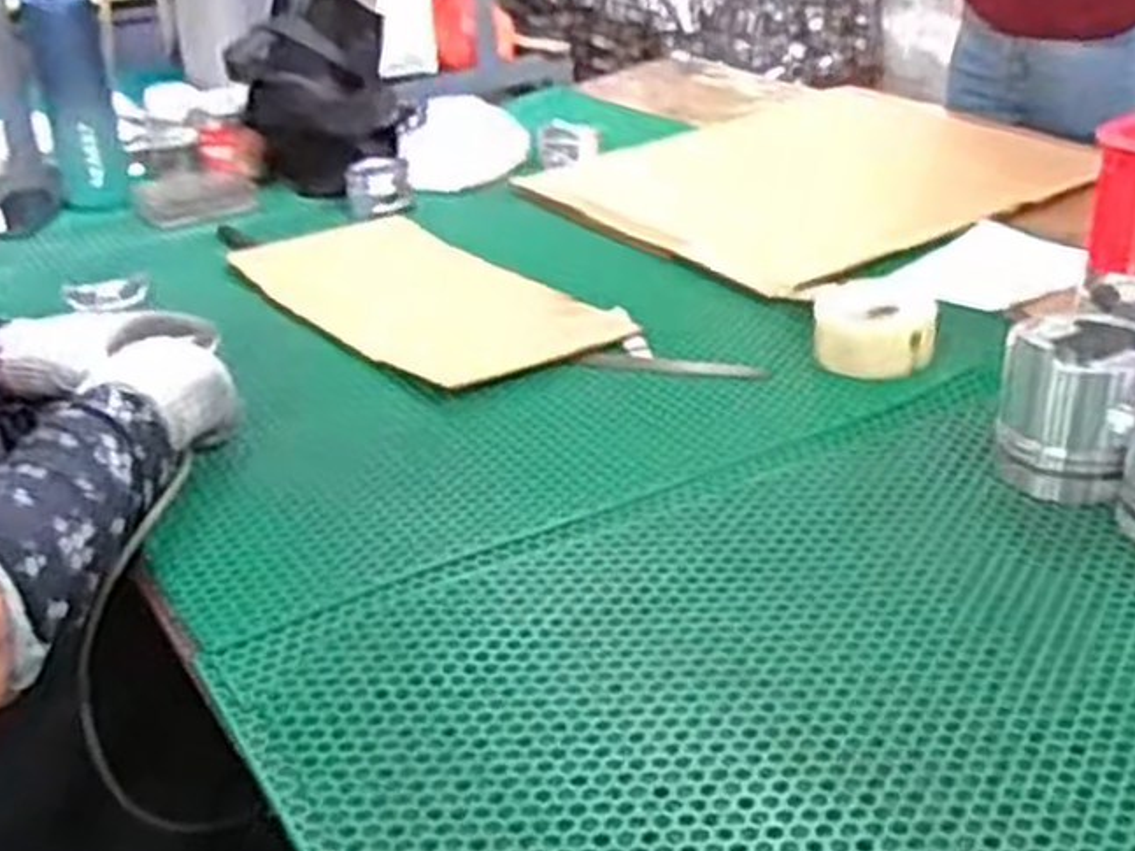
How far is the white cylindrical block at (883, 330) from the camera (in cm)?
104.1
